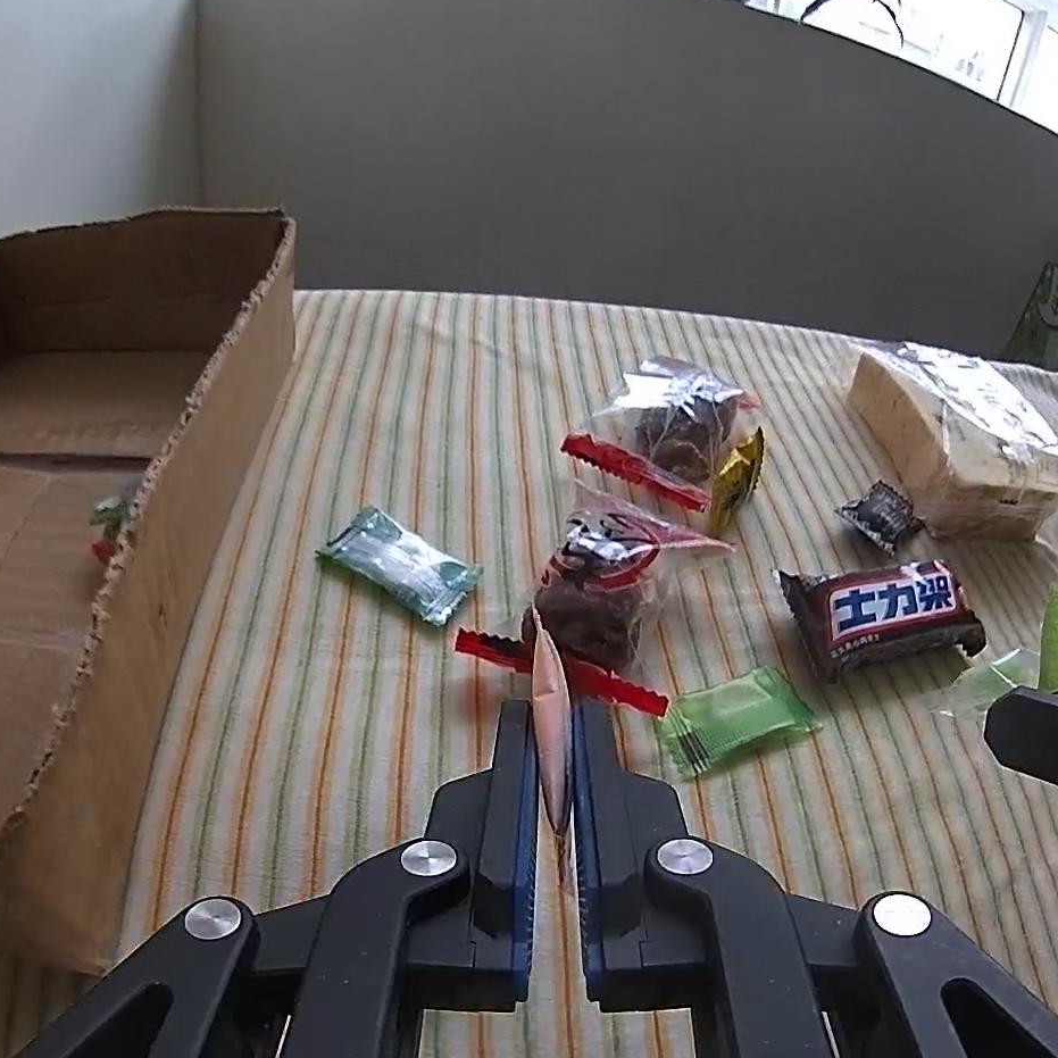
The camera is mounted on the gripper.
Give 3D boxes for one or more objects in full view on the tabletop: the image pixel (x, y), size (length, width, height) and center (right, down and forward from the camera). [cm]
1. clear plastic snack packet: [614, 565], [8.0, 5.2, 3.2], [2.3, 1.3, 19.3] cm

